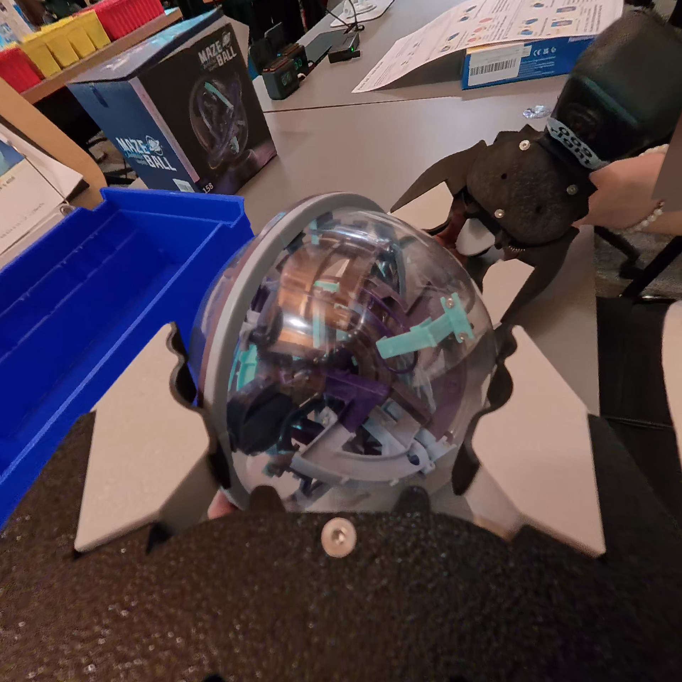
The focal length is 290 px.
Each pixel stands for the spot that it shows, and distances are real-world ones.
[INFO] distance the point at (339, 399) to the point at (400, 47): 0.905 meters
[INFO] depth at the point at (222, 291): 0.107 meters
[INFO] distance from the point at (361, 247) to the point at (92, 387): 0.186 meters
